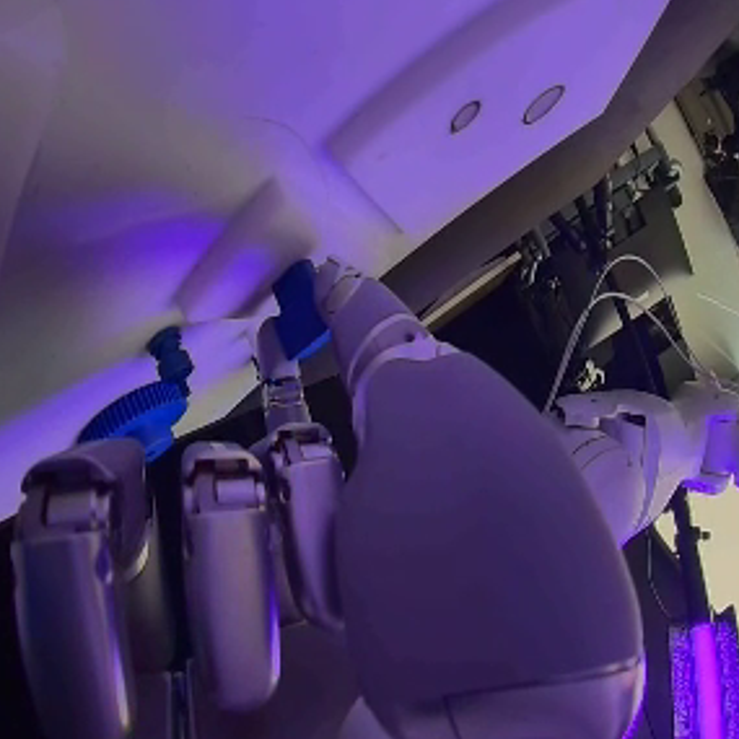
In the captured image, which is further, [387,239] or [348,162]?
[387,239]

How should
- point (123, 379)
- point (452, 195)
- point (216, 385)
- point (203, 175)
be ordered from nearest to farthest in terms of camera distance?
point (203, 175), point (123, 379), point (452, 195), point (216, 385)

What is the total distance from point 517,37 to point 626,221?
1.497 m

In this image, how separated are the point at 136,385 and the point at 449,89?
6.07 inches

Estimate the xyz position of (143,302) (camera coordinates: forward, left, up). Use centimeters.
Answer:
(9.6, 7.1, 1.8)

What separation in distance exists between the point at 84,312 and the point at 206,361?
0.101 meters

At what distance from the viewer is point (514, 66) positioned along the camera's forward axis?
0.091 metres

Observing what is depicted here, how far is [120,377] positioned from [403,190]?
129 millimetres

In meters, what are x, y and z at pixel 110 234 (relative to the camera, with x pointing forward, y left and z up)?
(0.065, 0.059, 0.026)

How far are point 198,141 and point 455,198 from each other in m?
0.141

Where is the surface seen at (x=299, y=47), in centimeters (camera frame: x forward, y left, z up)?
(6.0, 1.4, 5.3)

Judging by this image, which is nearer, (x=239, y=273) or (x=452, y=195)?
(x=239, y=273)

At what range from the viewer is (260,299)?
0.447 ft

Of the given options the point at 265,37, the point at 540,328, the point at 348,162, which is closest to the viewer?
the point at 265,37

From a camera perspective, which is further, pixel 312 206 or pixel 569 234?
pixel 569 234

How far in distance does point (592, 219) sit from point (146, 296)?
2.660 ft

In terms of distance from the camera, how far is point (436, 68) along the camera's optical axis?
83mm

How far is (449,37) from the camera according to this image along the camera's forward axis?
79 mm

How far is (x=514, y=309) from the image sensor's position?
2316 millimetres

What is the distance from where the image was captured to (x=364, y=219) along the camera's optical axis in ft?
0.474

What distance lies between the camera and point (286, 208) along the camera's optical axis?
0.325 feet

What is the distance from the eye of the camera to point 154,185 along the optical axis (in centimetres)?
6.5

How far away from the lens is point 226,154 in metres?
0.073
